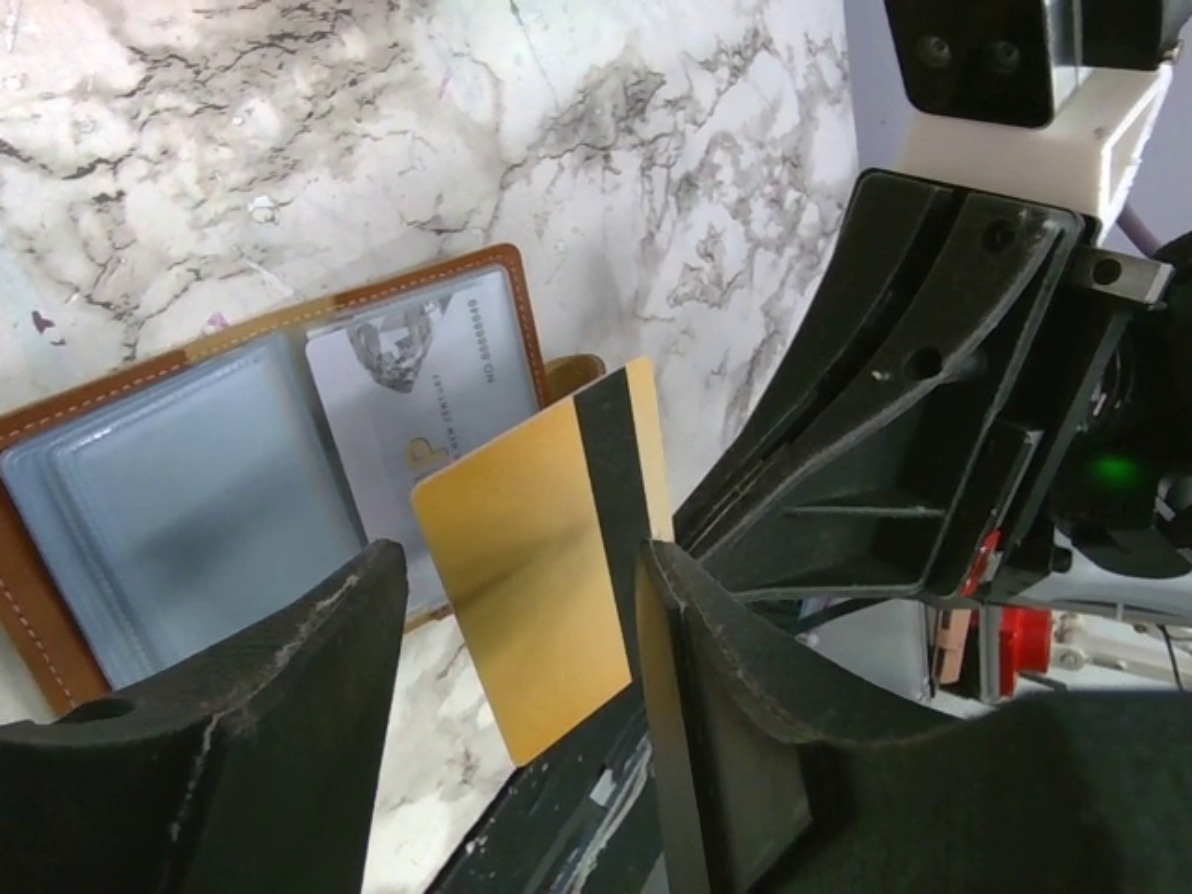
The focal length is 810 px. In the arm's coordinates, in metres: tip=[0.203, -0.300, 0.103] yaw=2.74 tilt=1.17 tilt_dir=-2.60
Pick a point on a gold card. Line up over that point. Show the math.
Gold card: pixel (541, 511)
Spot straight below the gripper: (505, 556)
Gap right in the picture ≈ 0.005 m
Gap up in the picture ≈ 0.009 m
Picture right, in the arm's axes = (cos(yaw), sin(yaw)) = (cos(2.74), sin(2.74)) = (-0.920, 0.391)
Picture up, in the arm's axes = (-sin(yaw), cos(yaw)) = (-0.391, -0.920)
Move = gap right × picture right + gap up × picture up = 0.005 × (-0.920, 0.391) + 0.009 × (-0.391, -0.920) = (-0.008, -0.006) m
Goal = tip + move = (0.203, -0.300) + (-0.008, -0.006) = (0.195, -0.306) m
Length of the move = √((-0.008)² + (-0.006)²) = 0.010 m
Lined up before moving (within 0.02 m)? 0.010 < 0.02, so yes
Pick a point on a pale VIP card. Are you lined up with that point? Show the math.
Pale VIP card: pixel (419, 364)
Spot straight below the gripper: (505, 556)
Gap right in the picture ≈ 0.043 m, after correcting for the viewing angle (in raw pixels, the point is left of the landing spot)
Gap up in the picture ≈ 0.042 m
Picture right, in the arm's axes = (cos(yaw), sin(yaw)) = (cos(2.74), sin(2.74)) = (-0.920, 0.391)
Picture up, in the arm's axes = (-sin(yaw), cos(yaw)) = (-0.391, -0.920)
Move = gap right × picture right + gap up × picture up = 0.043 × (-0.920, 0.391) + 0.042 × (-0.391, -0.920) = (-0.056, -0.022) m
Goal = tip + move = (0.203, -0.300) + (-0.056, -0.022) = (0.147, -0.322) m
Length of the move = √((-0.056)² + (-0.022)²) = 0.060 m
Lined up (within 0.02 m)? 0.060 ≥ 0.02, so no
